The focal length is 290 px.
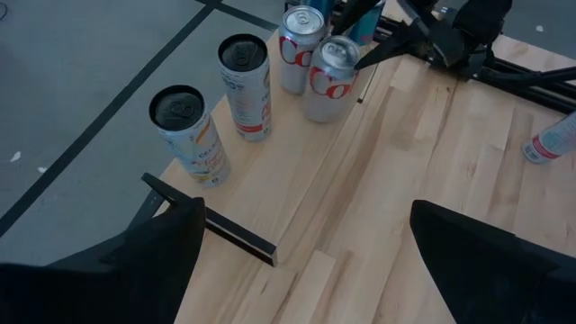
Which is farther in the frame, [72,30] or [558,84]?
[72,30]

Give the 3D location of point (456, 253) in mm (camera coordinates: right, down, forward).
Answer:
(48, 25, 83)

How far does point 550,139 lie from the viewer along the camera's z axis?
559 millimetres

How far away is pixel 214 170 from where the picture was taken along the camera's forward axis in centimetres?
37.4

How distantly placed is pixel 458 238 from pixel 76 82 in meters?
2.133

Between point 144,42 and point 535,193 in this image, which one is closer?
point 535,193

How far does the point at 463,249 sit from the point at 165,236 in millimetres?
81

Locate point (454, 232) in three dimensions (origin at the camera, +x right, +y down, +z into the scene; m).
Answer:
(0.047, 0.020, 0.084)

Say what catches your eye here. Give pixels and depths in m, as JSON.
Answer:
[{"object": "can", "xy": [332, 76], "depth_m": 0.371}]

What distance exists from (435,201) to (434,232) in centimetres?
53.6

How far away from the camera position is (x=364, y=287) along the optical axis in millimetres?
502

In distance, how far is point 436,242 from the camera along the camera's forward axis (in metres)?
0.092

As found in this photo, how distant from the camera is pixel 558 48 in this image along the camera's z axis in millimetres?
1823

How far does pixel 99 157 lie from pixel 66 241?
0.433 m

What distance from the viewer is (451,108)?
0.663 meters

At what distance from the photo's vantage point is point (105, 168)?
4.844 ft

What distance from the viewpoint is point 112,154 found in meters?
1.511
